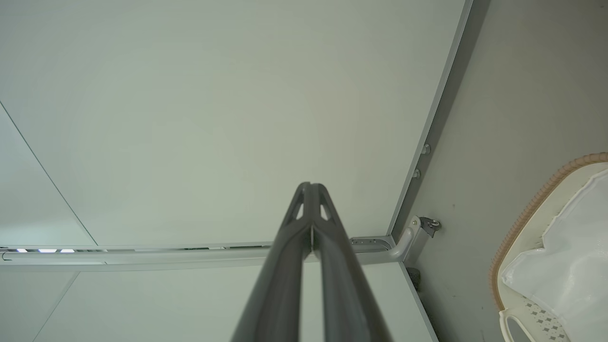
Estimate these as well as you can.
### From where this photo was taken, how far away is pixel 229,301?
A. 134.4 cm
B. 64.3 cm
B

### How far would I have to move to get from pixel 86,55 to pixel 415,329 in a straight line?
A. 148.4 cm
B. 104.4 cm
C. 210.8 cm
B

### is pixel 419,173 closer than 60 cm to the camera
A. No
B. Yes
A

